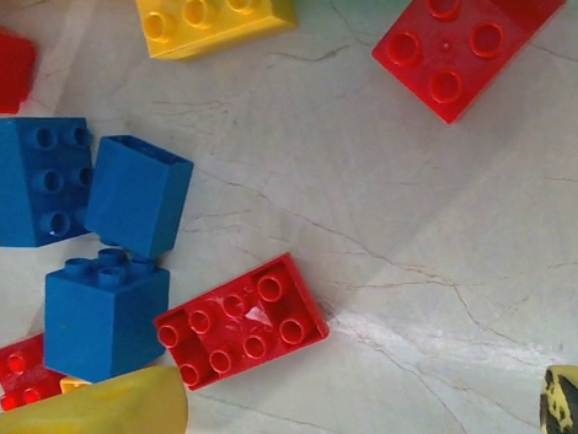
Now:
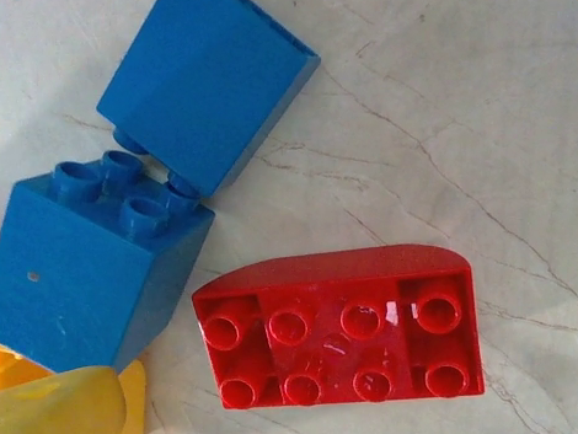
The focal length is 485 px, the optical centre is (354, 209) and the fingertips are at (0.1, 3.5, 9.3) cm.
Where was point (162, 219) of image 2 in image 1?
[121, 275]
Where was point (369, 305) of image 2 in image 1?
[235, 293]
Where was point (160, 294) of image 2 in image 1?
[135, 321]
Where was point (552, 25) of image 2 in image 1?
[301, 101]
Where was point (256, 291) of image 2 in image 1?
[183, 306]
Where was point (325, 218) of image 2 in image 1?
[226, 255]
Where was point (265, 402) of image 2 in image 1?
[209, 380]
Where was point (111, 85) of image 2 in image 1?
[87, 214]
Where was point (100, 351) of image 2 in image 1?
[103, 363]
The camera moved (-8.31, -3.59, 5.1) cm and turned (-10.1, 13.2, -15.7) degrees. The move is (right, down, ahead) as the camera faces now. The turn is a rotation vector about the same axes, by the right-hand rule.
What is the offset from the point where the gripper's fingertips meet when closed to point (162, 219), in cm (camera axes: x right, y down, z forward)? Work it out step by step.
Match in image 1: (121, 275)
Lens distortion: small
Without the rotation = (121, 275) rotated by (10.1, -13.2, 15.7) degrees = (-36, 100)
Parallax in x = -36 - 162 = -198 px
Pixels from centre = -36 - 354 = -390 px
Depth = (focal length * move right - pixels from centre * move ahead) / parallax = (485 * (-8.31) - (-390) * 5.1) / (-198) = (-4030.35 - (-1989)) / (-198) = -2041.35 / (-198) = 10.3 cm
Right of the camera = (x - centre x) * depth / focal length = (162 - 354) * 10.3 / 485 = -4.1 cm
Down from the camera = (y - centre y) * depth / focal length = (219 - 209) * 10.3 / 485 = 0.2 cm
From the fingertips = (right, down, depth) - fingertips = (-4.1, 0.2, 10.3) - (0.1, 3.5, 9.3) = (-4.2, -3.3, 1.0) cm
Between the fingers? no
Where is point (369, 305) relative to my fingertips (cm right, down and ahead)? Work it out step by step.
Match in image 1: (235, 293)
Lens distortion: small
Without the rotation = (235, 293) rotated by (10.1, -13.2, 15.7) degrees = (101, 157)
Parallax in x = 101 - 369 = -268 px
Pixels from centre = 101 - 354 = -253 px
Depth = (focal length * move right - pixels from centre * move ahead) / parallax = (485 * (-8.31) - (-253) * 5.1) / (-268) = (-4030.35 - (-1290.3)) / (-268) = -2740.05 / (-268) = 10.2 cm
Right of the camera = (x - centre x) * depth / focal length = (369 - 354) * 10.2 / 485 = 0.3 cm
Down from the camera = (y - centre y) * depth / focal length = (305 - 209) * 10.2 / 485 = 2.0 cm
From the fingertips = (right, down, depth) - fingertips = (0.3, 2.0, 10.2) - (0.1, 3.5, 9.3) = (0.2, -1.5, 0.9) cm
Between the fingers? maybe
